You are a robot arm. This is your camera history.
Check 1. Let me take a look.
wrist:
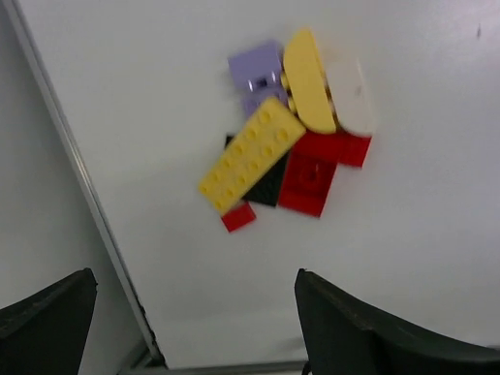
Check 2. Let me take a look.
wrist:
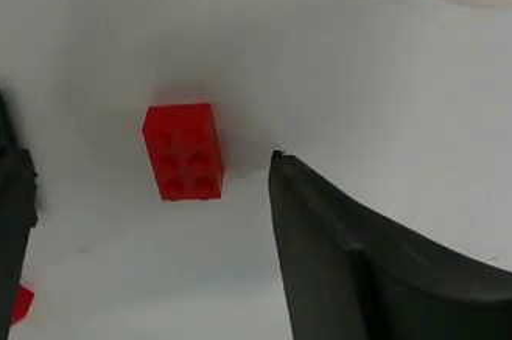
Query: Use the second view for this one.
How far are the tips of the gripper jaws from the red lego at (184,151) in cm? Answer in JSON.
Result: {"estimate_cm": 0.9}
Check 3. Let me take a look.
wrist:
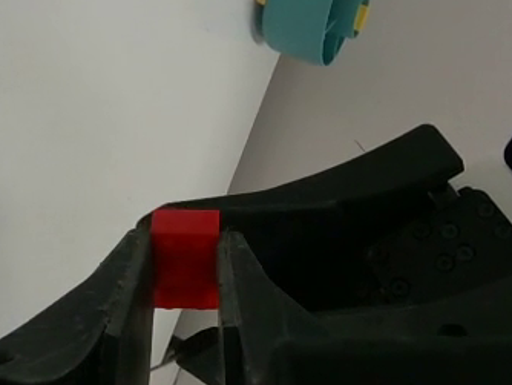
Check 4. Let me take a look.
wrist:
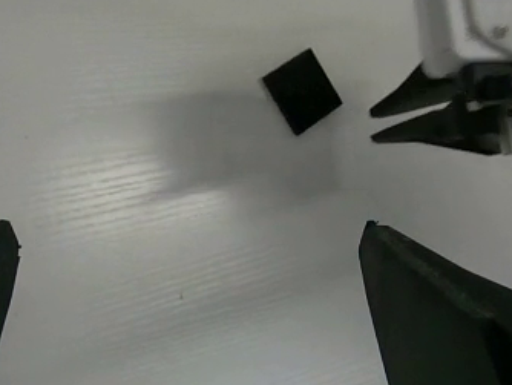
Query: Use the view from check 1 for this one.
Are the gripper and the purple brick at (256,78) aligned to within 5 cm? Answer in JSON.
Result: {"estimate": true}
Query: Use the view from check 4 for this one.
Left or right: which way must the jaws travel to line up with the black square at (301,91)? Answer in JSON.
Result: {"estimate": "right"}
